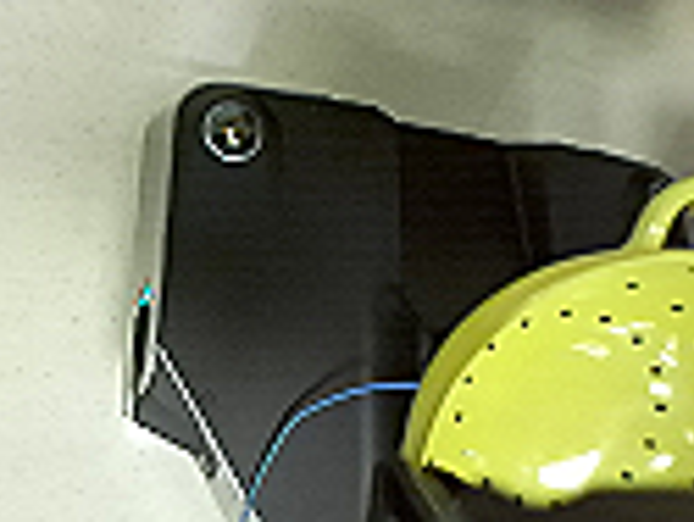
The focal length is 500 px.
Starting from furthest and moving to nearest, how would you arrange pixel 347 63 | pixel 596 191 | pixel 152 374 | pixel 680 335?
1. pixel 347 63
2. pixel 596 191
3. pixel 152 374
4. pixel 680 335

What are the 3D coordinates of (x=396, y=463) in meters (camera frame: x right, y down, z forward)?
(0.012, 0.050, 0.124)

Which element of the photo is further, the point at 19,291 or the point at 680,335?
the point at 19,291

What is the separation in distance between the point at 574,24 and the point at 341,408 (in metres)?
0.955

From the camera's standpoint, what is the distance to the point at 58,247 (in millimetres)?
657

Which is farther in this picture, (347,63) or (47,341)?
(347,63)

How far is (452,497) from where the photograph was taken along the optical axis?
0.387ft

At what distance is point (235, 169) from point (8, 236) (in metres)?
0.396

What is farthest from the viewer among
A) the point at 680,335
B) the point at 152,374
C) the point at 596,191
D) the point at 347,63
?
the point at 347,63

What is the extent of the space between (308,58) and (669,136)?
79.2 centimetres

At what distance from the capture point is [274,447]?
40.9 cm

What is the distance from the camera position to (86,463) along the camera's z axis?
0.650 meters

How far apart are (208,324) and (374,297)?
153 millimetres

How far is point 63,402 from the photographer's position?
646 mm

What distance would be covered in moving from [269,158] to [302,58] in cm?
40.8

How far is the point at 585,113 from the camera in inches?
40.10

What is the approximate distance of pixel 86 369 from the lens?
0.657 metres

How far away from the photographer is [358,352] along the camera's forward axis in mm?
451

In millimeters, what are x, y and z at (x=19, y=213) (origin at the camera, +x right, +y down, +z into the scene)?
(-437, -63, 646)

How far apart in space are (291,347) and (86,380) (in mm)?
384

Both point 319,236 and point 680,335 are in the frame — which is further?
point 319,236

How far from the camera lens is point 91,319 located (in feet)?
2.176

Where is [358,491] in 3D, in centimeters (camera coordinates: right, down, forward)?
(0.9, 19.4, 42.5)
